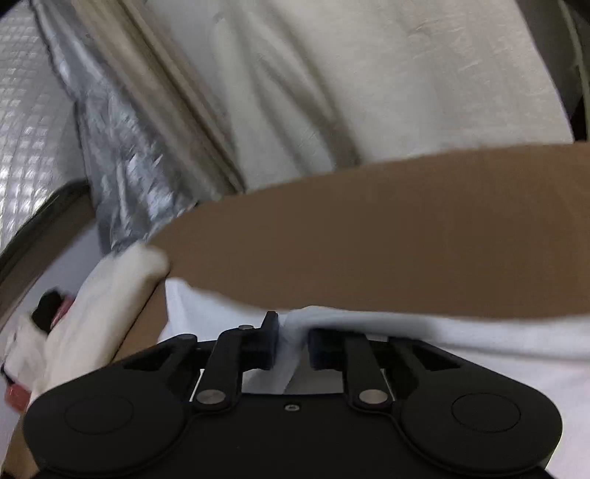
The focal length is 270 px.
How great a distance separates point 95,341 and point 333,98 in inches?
23.06

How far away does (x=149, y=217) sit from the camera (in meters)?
0.907

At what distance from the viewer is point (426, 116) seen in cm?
44.5

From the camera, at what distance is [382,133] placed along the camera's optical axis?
1.605 ft

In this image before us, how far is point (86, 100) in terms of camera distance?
2.309ft

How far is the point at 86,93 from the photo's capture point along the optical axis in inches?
27.39

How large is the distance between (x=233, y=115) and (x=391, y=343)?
2.399ft

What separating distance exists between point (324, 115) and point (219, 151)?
0.651m

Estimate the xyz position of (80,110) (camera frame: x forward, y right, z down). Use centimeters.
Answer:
(70.1, -80.1, -54.2)

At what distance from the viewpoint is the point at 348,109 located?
0.478 m

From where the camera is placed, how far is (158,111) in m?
0.839

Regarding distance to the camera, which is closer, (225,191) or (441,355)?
(441,355)

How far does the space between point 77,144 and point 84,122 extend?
0.413 feet

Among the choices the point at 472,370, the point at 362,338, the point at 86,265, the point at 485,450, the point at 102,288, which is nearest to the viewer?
the point at 485,450

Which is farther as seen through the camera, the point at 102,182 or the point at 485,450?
the point at 102,182

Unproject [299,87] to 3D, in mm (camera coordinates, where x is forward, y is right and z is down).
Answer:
(507, 14, -351)

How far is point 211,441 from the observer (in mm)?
43

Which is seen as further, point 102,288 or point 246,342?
point 102,288

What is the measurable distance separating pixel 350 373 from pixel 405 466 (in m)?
0.033

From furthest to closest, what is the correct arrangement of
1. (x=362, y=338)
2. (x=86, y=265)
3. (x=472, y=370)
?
(x=86, y=265)
(x=362, y=338)
(x=472, y=370)

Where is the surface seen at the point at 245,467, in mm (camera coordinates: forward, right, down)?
(37, -8, 37)

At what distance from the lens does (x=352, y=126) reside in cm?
49.6

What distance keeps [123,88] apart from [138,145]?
0.249m
